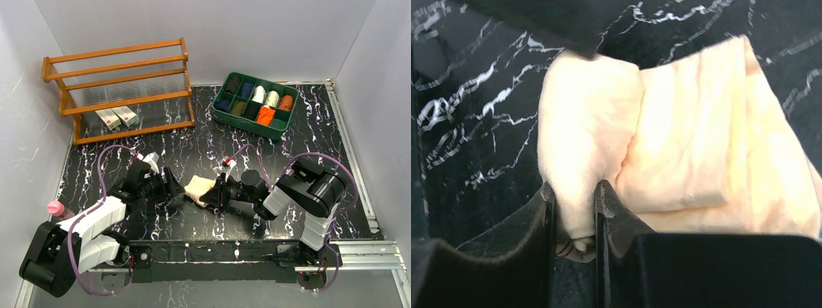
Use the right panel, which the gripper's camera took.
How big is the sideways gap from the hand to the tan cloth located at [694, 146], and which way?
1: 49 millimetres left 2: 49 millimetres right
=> 2
